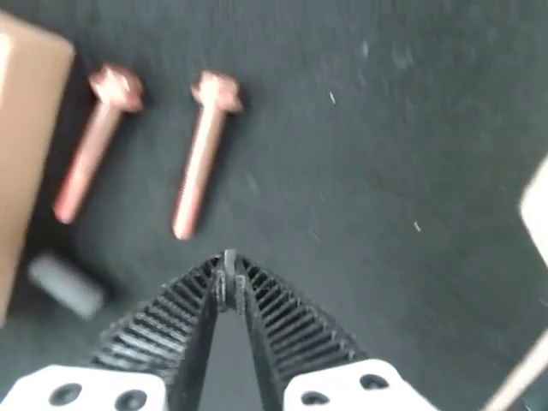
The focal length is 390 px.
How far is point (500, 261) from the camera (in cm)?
17.3
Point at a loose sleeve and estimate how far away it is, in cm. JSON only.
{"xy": [65, 285], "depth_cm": 18.3}
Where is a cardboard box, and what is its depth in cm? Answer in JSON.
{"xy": [21, 145], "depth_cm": 15.9}
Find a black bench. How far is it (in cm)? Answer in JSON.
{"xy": [385, 128], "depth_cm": 15.8}
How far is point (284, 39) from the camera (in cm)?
14.9
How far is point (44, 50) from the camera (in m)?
0.148
